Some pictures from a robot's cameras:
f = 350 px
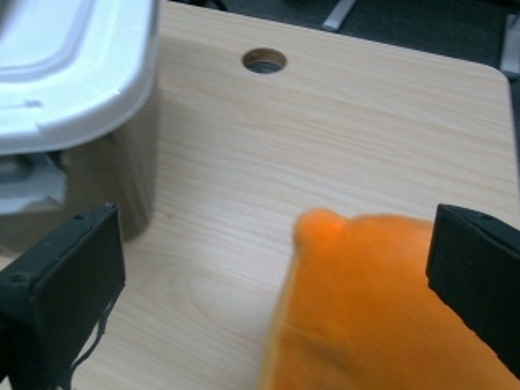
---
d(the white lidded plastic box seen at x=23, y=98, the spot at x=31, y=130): 0.021 m
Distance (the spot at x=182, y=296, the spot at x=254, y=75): 0.244 m
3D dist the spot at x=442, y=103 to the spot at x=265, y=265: 0.252 m
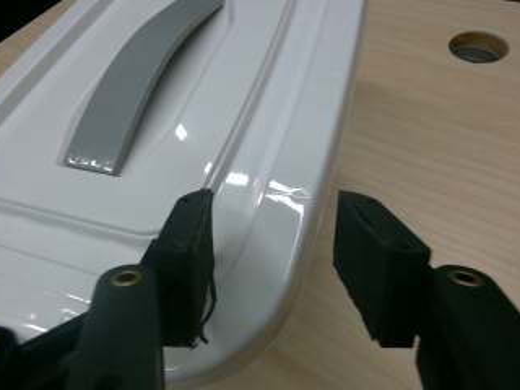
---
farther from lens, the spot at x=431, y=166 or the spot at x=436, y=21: the spot at x=436, y=21
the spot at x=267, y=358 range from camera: 0.210 m
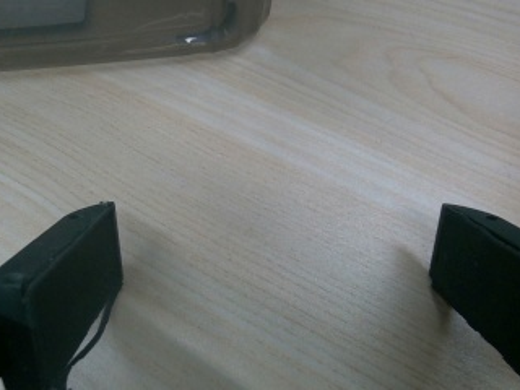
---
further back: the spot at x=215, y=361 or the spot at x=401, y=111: the spot at x=401, y=111
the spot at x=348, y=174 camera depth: 0.116 m
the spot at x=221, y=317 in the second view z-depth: 0.096 m
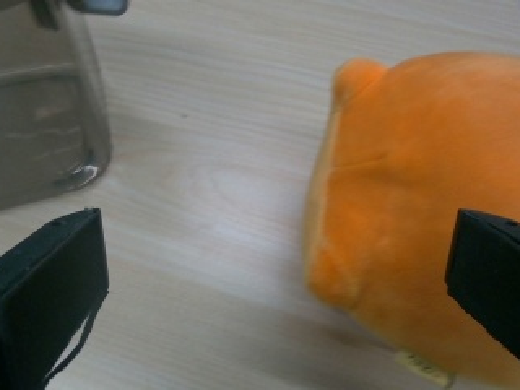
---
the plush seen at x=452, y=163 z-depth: 0.114 m
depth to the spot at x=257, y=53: 0.292 m
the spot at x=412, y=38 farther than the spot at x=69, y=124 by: 0.082 m
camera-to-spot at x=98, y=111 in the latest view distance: 0.240 m
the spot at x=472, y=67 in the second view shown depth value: 0.326 m
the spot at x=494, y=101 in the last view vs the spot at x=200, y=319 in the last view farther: the spot at x=200, y=319 in the last view
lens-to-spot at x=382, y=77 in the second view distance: 0.334 m
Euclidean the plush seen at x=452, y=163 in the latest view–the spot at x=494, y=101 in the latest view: 0.026 m
